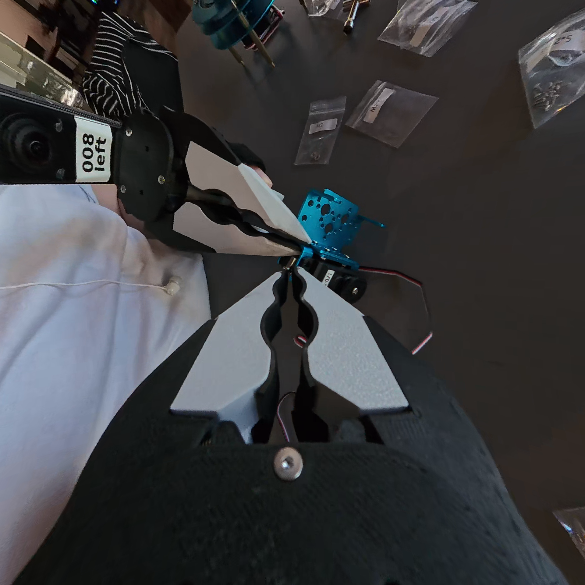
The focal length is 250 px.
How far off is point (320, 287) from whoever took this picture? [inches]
The camera is separated from point (320, 287) by 4.5 inches.

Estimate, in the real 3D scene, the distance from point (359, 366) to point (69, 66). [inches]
The distance separating point (359, 366) and point (69, 66) is roughly 275.3 inches.

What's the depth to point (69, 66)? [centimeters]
From the viewpoint of this photo, point (69, 66) is 428.8 centimeters away.

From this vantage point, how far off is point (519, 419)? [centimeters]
In camera coordinates, point (519, 419) has a depth of 12.8 centimeters.

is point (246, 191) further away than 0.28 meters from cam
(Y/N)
N

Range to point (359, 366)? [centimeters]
Seen from the camera, point (359, 366) lies at a depth of 7.6 centimeters.

